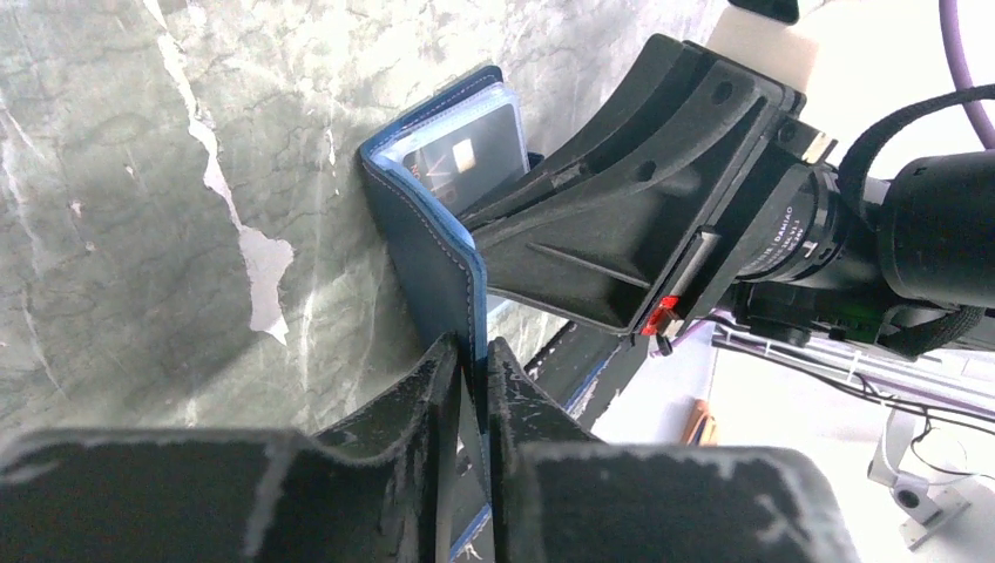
I need the approach-axis distance from the fingertips to the dark card located at (x=467, y=163). (in centimetres) Round it.
=> 8
